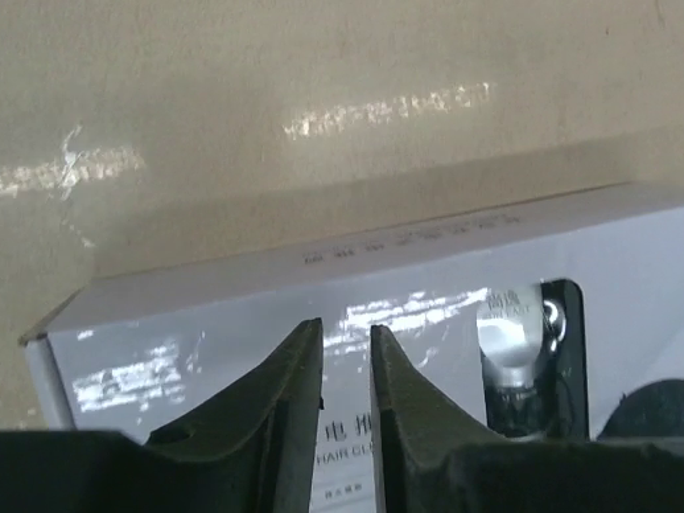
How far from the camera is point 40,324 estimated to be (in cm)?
17.6

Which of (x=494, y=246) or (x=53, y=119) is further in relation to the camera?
(x=53, y=119)

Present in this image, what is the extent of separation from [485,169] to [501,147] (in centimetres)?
1.3

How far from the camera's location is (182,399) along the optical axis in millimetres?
177

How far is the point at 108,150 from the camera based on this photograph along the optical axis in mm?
213

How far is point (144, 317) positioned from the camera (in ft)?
0.559

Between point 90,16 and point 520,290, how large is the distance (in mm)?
195

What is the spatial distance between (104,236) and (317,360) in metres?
0.132

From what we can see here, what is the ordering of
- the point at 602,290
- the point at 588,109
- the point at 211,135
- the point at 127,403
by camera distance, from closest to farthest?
1. the point at 127,403
2. the point at 602,290
3. the point at 211,135
4. the point at 588,109

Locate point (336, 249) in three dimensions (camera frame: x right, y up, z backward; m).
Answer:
(-0.002, 0.003, -0.216)

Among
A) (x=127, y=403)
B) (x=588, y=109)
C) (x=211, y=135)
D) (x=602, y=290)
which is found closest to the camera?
(x=127, y=403)

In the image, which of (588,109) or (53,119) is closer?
(53,119)

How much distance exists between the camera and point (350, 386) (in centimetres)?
18.8

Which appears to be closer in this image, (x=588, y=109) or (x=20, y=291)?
(x=20, y=291)

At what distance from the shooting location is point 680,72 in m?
0.247

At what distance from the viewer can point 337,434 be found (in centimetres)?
19.2

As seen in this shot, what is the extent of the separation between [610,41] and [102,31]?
0.743ft

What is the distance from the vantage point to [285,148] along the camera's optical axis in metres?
0.224

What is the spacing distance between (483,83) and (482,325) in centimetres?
11.4

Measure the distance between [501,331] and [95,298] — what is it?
0.502 ft

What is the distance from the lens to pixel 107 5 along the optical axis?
20.1 centimetres

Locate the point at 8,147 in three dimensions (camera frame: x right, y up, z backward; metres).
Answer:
(-0.130, 0.043, -0.207)

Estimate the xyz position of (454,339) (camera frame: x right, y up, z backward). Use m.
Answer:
(0.042, -0.031, -0.190)
